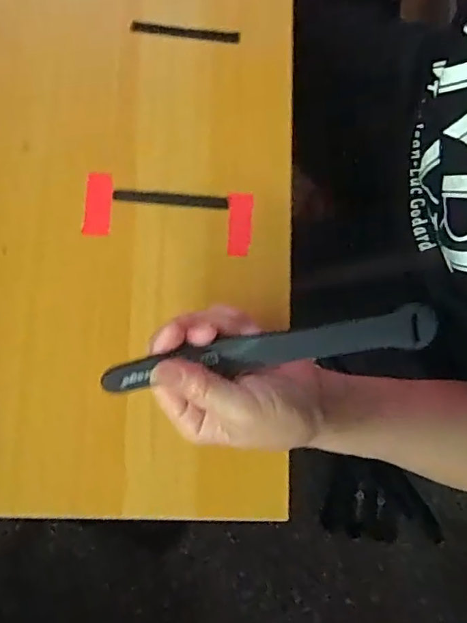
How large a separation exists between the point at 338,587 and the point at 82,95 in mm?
819

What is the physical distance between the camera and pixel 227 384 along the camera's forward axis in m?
0.292

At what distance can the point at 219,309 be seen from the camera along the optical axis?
32.1cm

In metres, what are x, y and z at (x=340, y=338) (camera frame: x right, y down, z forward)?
(0.064, 0.016, 0.308)

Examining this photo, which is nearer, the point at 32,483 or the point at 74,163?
the point at 32,483

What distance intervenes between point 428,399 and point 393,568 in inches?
24.44

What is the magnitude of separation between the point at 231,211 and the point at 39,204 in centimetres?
14.3

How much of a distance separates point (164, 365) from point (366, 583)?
753 millimetres

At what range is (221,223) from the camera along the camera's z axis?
381mm

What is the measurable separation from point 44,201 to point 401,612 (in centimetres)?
83.1

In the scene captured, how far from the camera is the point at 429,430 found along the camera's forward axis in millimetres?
361

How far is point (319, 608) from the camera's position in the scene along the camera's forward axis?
0.825 metres

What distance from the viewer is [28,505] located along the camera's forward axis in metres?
0.323

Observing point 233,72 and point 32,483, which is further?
point 233,72

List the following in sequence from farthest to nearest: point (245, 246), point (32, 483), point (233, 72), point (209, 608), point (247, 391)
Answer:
point (209, 608), point (233, 72), point (245, 246), point (32, 483), point (247, 391)

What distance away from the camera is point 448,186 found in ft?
1.218

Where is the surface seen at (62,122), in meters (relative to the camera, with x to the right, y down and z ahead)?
(-0.131, -0.145, 0.401)

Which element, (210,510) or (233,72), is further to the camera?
(233,72)

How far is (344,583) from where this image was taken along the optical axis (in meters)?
0.848

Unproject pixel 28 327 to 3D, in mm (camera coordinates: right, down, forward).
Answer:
(-148, 12, 371)

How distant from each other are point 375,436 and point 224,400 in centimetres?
12.3

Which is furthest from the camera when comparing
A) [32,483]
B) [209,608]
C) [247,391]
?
[209,608]

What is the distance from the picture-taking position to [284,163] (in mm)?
397
